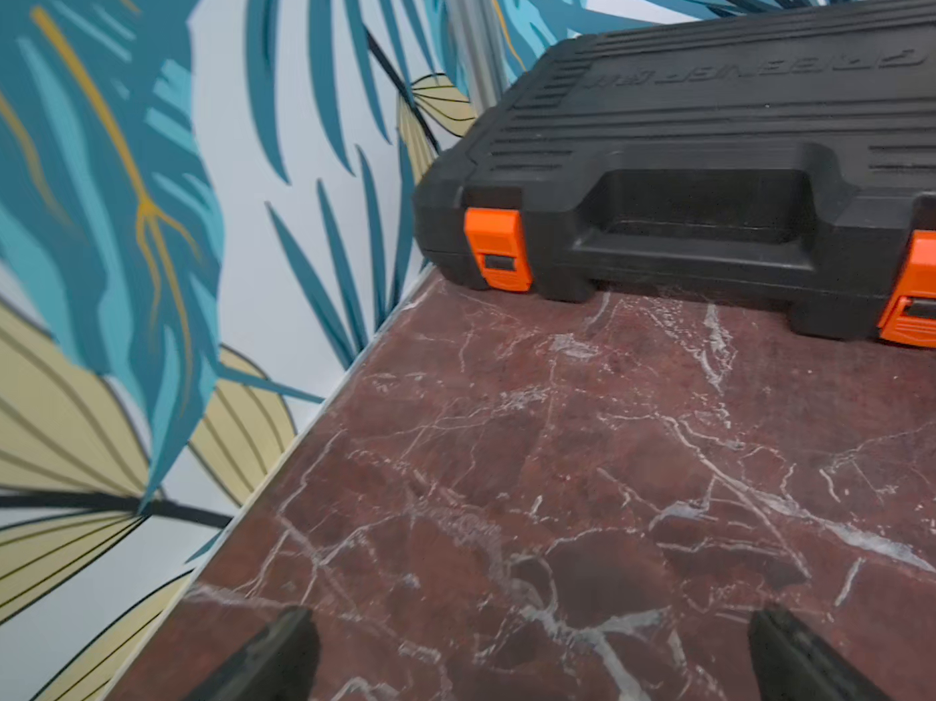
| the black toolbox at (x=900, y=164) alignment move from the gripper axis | 16.2 centimeters right; 7.4 centimeters up. |
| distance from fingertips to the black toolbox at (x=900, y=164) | 23.3 centimeters. |
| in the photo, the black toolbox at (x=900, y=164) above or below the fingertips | Above. |
